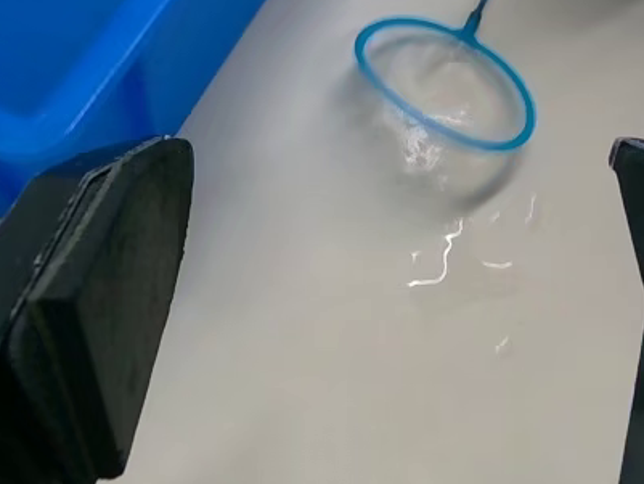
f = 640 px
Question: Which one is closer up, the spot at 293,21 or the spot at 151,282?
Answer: the spot at 151,282

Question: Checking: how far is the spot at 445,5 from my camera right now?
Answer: around 10.9 inches

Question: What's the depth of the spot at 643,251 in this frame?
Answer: around 3.4 inches

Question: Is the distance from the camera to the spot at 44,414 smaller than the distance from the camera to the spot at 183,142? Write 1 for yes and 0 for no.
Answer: 1

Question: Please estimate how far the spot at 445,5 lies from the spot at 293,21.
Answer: around 2.8 inches

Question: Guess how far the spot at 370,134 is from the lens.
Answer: around 9.5 inches

